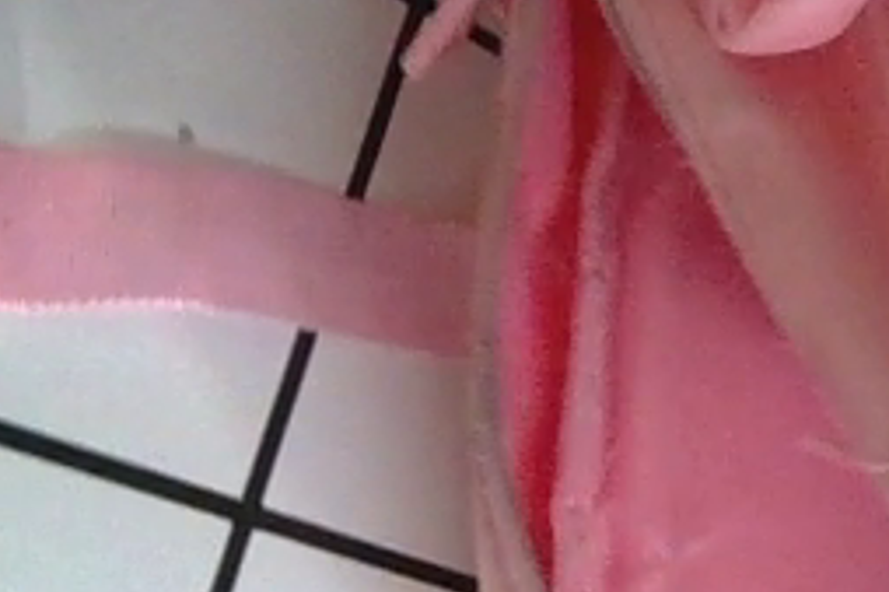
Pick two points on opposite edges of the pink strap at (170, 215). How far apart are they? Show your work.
Real size ≈ 2.6 cm
Edge pixels: (161, 305), (178, 148)
Size in pixels = √((178 − 161)² + (305 − 148)²) = 158 px
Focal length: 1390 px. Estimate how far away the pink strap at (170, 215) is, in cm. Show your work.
Depth = focal length × real size ÷ size in pixels = 1390 × 2.6 ÷ 158 = 22.9 cm
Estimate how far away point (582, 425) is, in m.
0.214
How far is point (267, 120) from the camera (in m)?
0.242
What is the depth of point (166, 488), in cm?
22.5
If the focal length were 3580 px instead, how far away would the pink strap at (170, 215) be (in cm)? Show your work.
Depth = focal length × real size ÷ size in pixels = 3580 × 2.6 ÷ 158 = 58.9 cm
